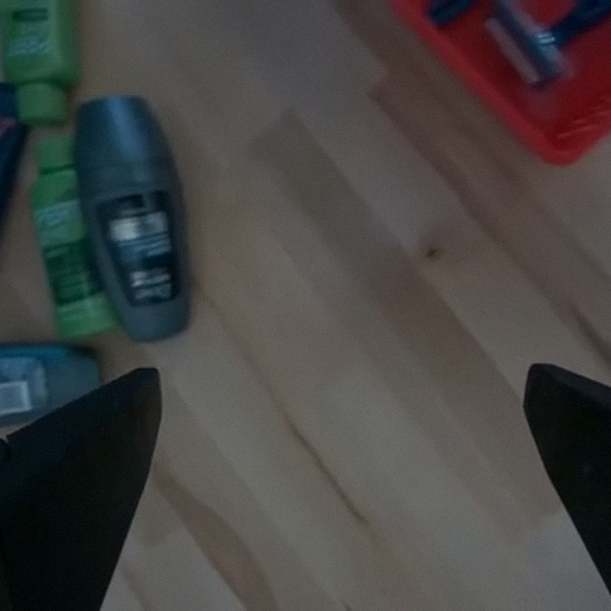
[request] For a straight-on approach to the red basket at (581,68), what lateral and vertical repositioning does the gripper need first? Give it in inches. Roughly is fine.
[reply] 4 in to the right; 3 in up.
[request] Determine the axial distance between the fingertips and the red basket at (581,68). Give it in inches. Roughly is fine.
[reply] Approximately 6 in.
